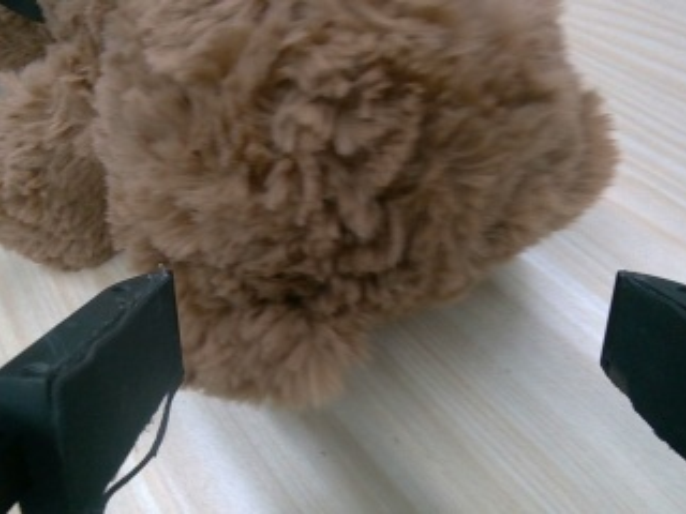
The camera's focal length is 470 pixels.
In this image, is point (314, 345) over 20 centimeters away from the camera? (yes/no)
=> no
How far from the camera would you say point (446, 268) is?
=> approximately 11.2 centimeters
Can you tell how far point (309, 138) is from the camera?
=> approximately 9.2 centimeters
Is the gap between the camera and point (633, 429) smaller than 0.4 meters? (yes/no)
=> yes
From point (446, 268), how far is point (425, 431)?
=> approximately 7.2 centimeters
